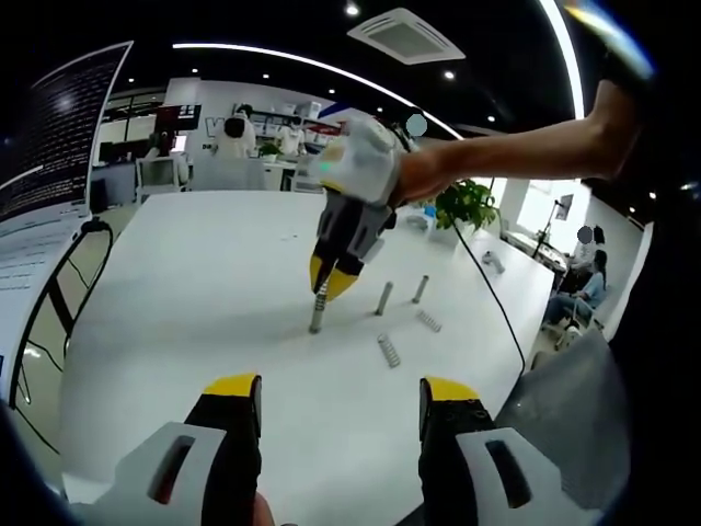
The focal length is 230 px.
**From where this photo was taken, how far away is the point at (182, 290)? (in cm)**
Approx. 31 cm

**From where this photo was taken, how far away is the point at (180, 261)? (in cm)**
Approx. 37 cm

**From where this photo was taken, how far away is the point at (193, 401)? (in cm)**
Approx. 17 cm

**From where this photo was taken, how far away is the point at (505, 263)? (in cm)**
Approx. 97 cm

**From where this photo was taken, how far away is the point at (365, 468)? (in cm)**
Approx. 16 cm

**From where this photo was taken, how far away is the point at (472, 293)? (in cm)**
Approx. 56 cm

